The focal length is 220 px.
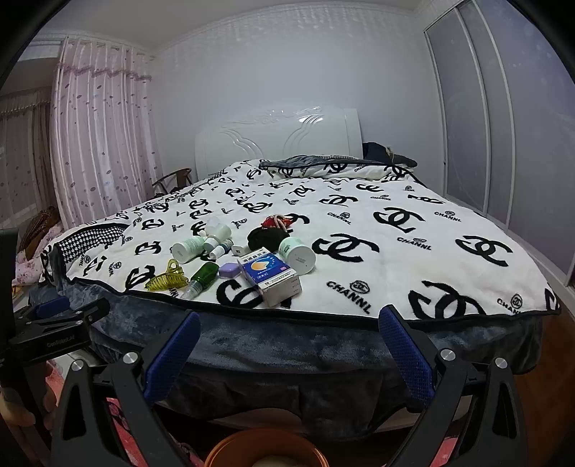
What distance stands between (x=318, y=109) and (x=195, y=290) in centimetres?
223.2

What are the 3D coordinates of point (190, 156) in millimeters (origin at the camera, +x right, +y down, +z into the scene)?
(-1182, -1115, 2285)

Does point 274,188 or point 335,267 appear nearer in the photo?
point 335,267

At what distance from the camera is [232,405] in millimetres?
321

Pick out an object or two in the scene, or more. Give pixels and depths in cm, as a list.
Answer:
- box (271,275): 28.8 cm

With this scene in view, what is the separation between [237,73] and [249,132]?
2.562ft

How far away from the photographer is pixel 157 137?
2.161m

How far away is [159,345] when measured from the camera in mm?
79

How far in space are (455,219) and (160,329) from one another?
2.019 feet

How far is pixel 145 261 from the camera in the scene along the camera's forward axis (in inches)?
18.00

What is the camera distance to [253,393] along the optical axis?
27.0cm

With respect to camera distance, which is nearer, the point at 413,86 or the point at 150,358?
the point at 150,358

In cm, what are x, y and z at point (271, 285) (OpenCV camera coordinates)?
(-2.2, 4.5, 26.9)

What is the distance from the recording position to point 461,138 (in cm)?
157.9

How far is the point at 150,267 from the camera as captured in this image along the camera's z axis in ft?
1.403

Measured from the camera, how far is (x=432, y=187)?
2.181m

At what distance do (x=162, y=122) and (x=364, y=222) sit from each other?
2808 millimetres
